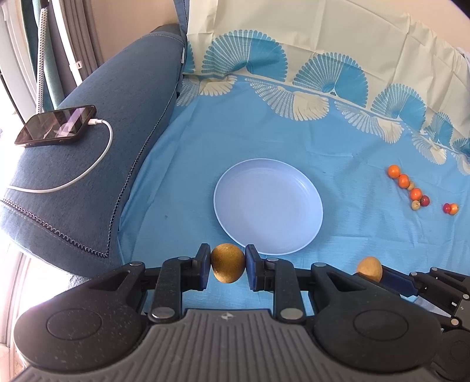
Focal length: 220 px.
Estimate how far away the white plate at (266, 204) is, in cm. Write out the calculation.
Real size ≈ 19.1 cm
Edges: (216, 186), (320, 226)
Size in pixels = √((320 - 216)² + (226 - 186)²) = 111 px
Distance = focal length × real size / size in pixels = 220 × 19.1 / 111 = 37.9 cm
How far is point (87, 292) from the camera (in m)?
0.062
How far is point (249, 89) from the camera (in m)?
0.543
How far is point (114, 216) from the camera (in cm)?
31.3
